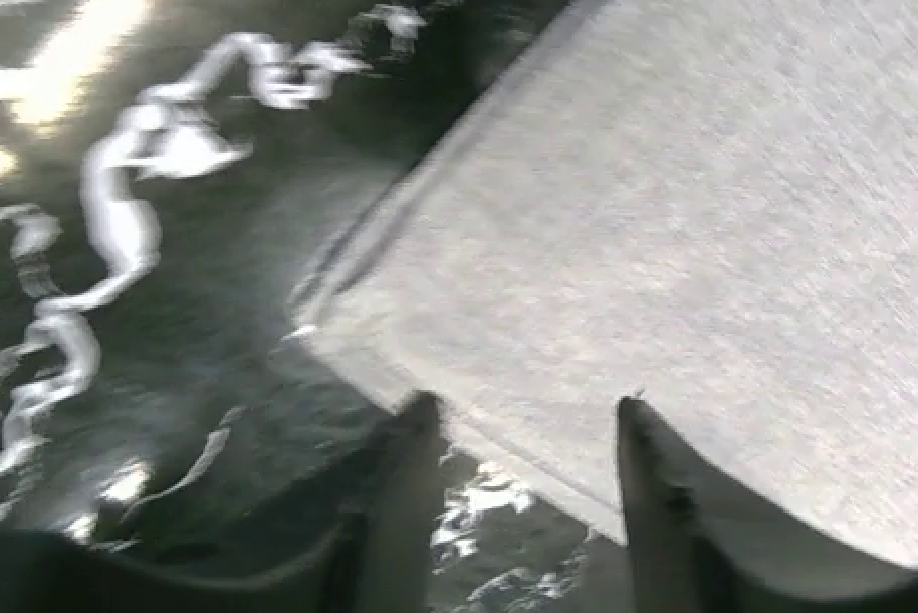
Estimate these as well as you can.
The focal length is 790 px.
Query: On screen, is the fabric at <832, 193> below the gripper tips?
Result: No.
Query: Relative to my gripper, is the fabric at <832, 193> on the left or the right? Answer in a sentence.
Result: The fabric at <832, 193> lies to the gripper's right.
